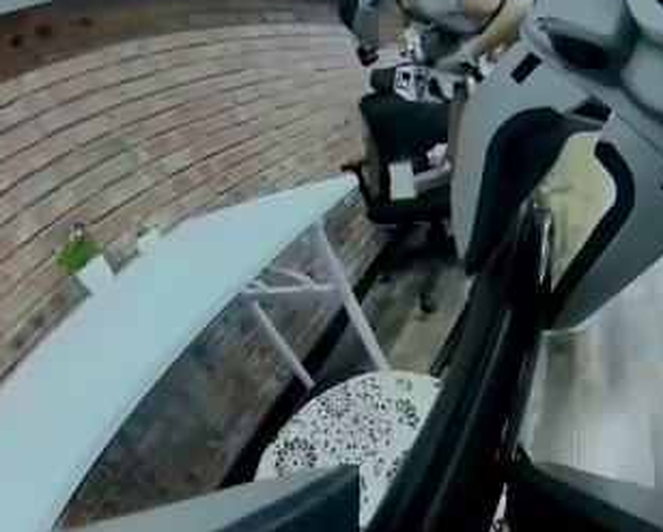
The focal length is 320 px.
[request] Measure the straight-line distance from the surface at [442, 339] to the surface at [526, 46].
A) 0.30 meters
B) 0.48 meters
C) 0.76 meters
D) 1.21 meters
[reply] D
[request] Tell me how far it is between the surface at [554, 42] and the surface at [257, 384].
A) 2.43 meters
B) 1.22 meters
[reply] B
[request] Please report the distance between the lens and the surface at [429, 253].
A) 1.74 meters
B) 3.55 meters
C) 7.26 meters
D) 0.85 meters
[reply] A
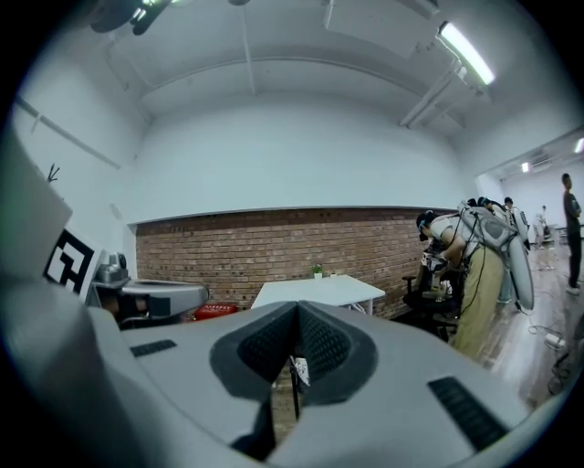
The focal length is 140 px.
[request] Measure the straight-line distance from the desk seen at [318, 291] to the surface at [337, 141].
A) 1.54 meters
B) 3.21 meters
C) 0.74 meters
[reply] A
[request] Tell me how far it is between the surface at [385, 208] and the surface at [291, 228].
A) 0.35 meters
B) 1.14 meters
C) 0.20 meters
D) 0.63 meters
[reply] B
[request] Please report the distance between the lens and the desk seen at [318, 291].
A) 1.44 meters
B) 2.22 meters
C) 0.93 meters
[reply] C
